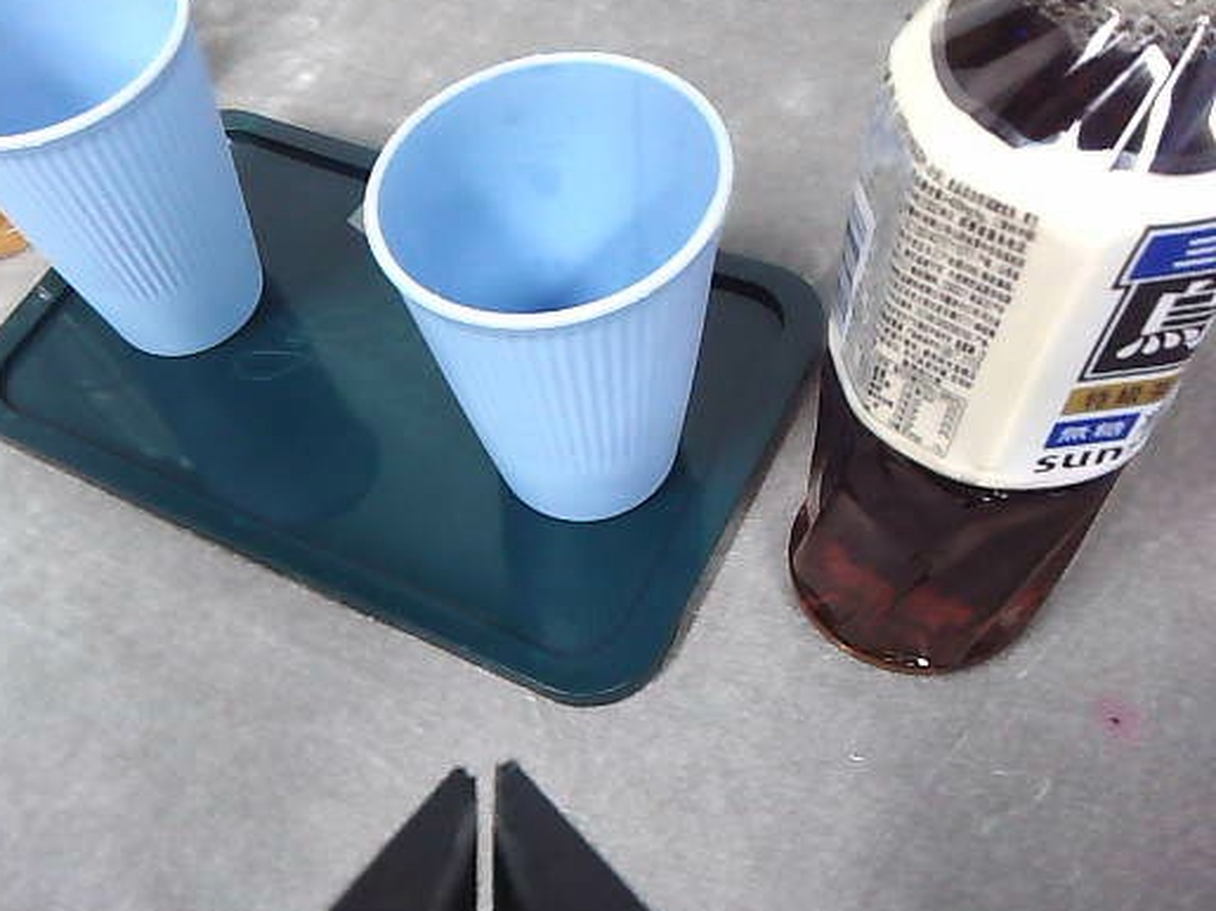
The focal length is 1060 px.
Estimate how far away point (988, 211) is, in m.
0.151
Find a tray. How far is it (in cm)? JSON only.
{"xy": [133, 397], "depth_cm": 36.4}
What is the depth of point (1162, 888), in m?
0.252
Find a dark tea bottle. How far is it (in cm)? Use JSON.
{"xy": [1016, 315], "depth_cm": 16.2}
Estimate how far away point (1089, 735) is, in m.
0.271
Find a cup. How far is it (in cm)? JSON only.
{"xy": [556, 267], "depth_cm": 30.2}
